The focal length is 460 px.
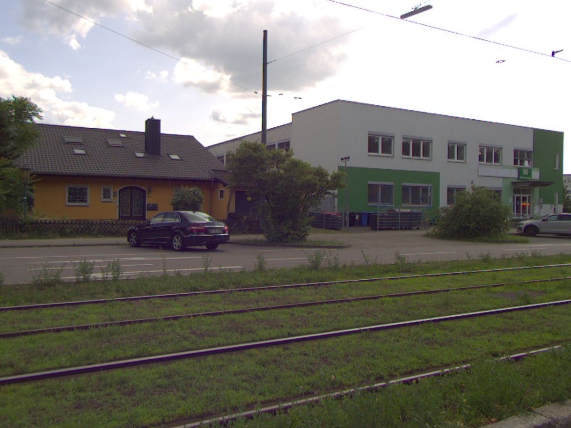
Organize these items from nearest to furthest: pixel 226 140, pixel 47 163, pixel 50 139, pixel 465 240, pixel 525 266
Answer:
pixel 525 266
pixel 465 240
pixel 47 163
pixel 50 139
pixel 226 140

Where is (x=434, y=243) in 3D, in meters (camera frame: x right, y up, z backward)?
(6.49, -1.24, -21.15)

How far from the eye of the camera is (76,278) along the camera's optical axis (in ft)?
26.7

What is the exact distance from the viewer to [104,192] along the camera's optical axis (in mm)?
29072

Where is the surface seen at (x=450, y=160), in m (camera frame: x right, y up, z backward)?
(14.37, 4.53, -42.11)

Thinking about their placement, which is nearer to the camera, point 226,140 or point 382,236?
point 382,236

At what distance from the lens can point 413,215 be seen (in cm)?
3376

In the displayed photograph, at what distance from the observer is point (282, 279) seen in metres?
9.31

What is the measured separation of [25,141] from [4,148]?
9.53ft

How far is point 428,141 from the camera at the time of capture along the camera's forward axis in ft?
134

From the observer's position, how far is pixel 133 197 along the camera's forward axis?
30.5m

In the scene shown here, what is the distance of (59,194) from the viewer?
27.6 meters

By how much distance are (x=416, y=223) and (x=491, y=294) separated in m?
26.7

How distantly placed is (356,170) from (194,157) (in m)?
12.6

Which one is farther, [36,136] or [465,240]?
[36,136]

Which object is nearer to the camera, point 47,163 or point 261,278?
point 261,278

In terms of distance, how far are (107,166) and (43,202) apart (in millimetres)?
4452

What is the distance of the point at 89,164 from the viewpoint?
91.8 ft

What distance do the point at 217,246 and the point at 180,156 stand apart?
18305mm

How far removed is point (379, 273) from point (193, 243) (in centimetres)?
1027

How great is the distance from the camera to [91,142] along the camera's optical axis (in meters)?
32.3

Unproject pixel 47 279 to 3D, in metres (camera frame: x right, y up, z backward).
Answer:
(-4.21, -1.12, -7.82)

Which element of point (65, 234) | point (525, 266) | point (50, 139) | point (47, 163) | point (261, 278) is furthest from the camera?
point (50, 139)
